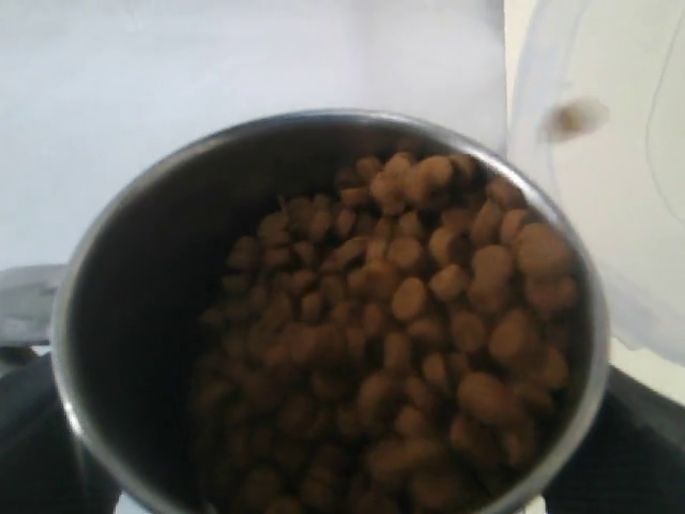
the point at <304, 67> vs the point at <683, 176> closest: the point at <683, 176>
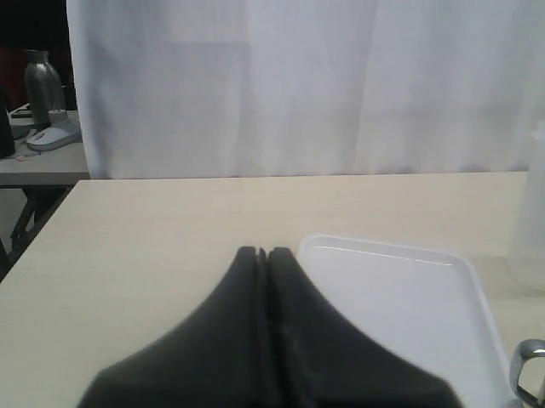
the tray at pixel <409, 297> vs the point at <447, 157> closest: the tray at pixel <409, 297>
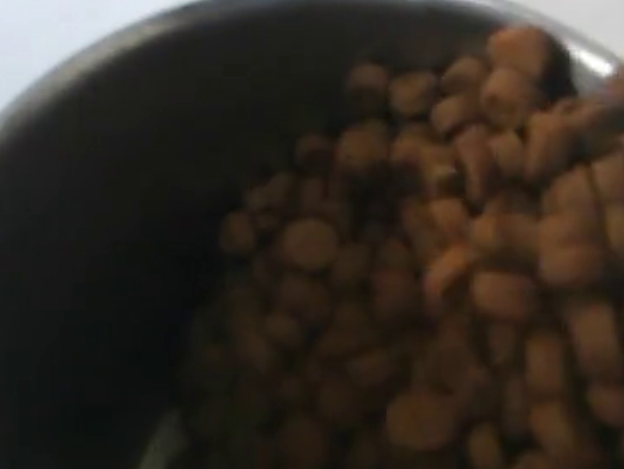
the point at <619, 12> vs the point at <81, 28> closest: the point at <81, 28>
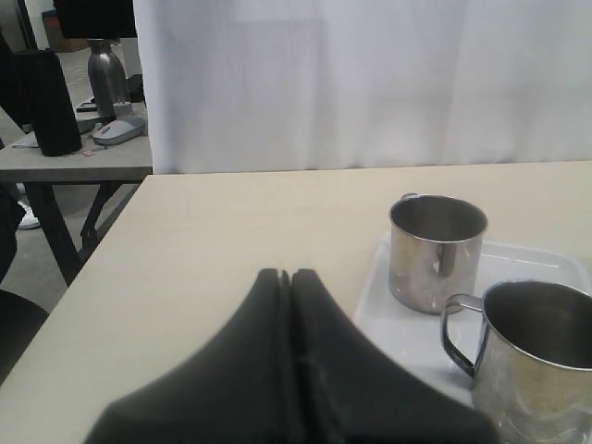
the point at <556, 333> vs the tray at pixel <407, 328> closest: the point at <556, 333>
